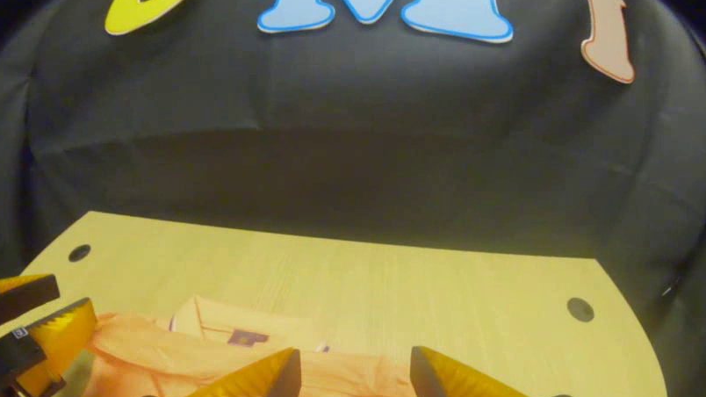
Q: If you measured from the camera, would the spot at (x=543, y=395) or the spot at (x=543, y=214) be closer?
A) the spot at (x=543, y=395) B) the spot at (x=543, y=214)
A: A)
